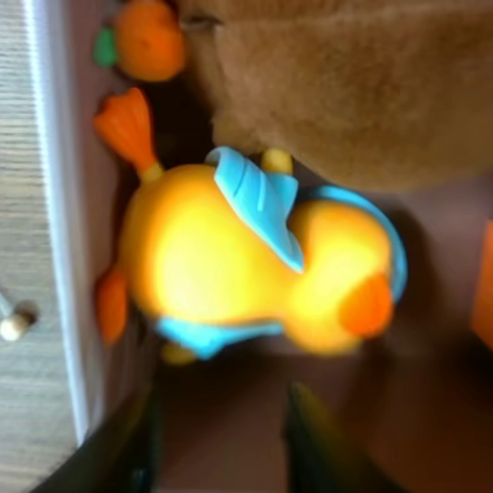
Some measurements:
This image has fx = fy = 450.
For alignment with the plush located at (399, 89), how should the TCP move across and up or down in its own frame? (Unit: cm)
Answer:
right by 3.9 cm, then up by 6.1 cm
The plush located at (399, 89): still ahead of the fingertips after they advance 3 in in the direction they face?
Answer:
no
